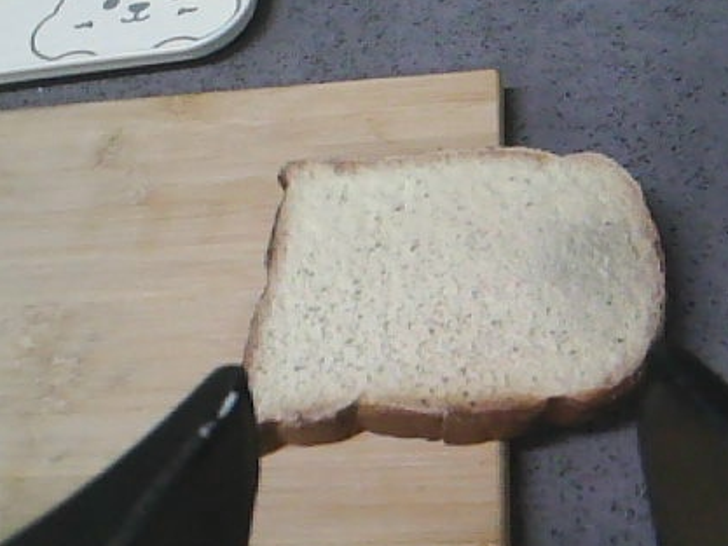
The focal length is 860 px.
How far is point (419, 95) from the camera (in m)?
0.371
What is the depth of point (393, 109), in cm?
36.9
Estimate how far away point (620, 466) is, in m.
0.275
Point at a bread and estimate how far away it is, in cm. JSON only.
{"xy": [456, 295], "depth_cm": 28.9}
